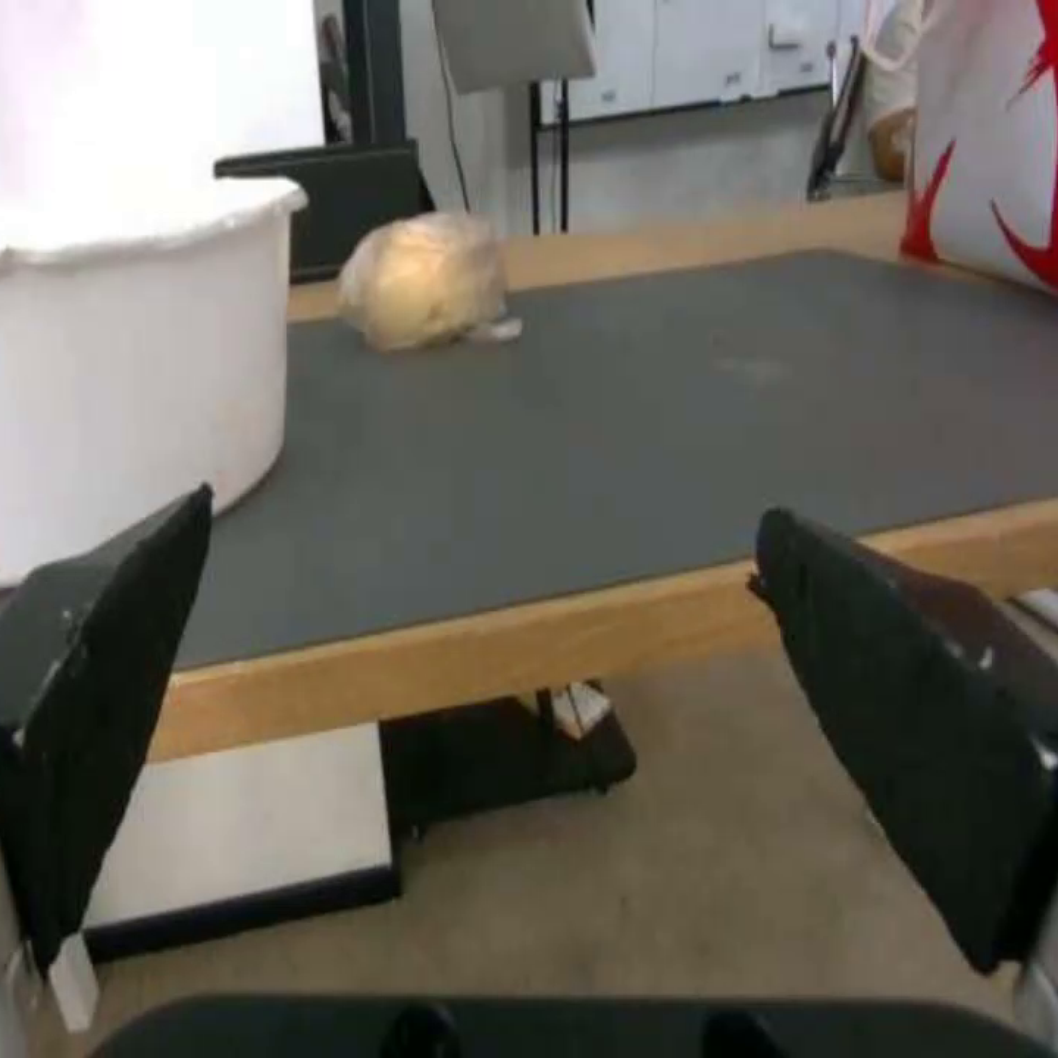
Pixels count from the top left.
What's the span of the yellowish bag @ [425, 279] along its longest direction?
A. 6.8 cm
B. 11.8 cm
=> B
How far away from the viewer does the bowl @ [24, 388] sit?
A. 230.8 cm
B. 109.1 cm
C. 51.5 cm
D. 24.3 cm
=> D
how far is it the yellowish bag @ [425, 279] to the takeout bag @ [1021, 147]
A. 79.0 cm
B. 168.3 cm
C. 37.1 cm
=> C
